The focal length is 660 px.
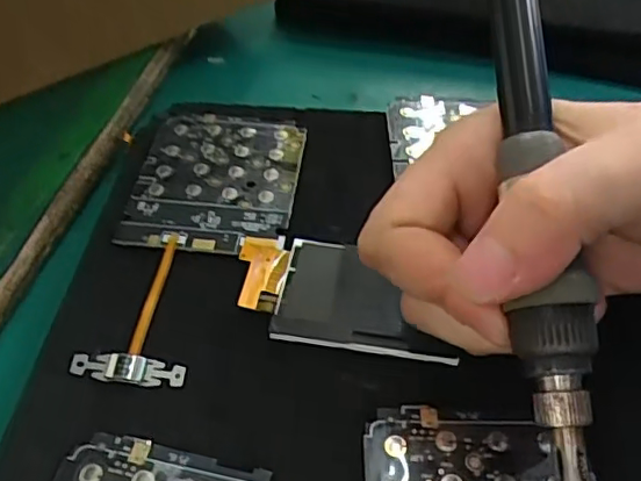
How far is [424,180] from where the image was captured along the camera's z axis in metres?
0.177

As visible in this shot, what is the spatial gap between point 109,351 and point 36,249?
7.6cm

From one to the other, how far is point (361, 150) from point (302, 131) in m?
0.027

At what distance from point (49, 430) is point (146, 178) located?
107mm

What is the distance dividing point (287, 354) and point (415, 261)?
6.4 centimetres

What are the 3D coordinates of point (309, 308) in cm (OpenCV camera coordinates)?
(-0.4, 2.3, 22.0)

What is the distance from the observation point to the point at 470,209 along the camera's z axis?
18.1cm

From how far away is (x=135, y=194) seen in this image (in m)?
0.257

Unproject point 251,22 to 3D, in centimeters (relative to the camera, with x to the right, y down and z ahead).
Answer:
(-4.1, -12.8, 39.0)

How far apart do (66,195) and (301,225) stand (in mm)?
103

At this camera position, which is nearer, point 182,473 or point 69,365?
point 182,473

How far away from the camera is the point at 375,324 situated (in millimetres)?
213

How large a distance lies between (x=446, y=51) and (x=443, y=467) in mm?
268

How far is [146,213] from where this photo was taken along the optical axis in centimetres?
25.1

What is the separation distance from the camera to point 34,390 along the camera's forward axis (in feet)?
0.667

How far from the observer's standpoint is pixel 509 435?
0.186 metres

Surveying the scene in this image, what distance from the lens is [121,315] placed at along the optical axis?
8.57 inches

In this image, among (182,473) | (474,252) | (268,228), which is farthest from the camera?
(268,228)

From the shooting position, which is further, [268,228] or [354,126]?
[354,126]

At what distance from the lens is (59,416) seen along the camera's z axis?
0.641ft

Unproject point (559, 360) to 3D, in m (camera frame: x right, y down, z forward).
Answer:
(0.054, 0.027, 0.151)

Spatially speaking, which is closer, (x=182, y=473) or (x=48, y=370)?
(x=182, y=473)

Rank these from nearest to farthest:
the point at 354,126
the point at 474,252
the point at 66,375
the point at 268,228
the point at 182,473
the point at 474,252, the point at 182,473, the point at 66,375, the point at 268,228, the point at 354,126
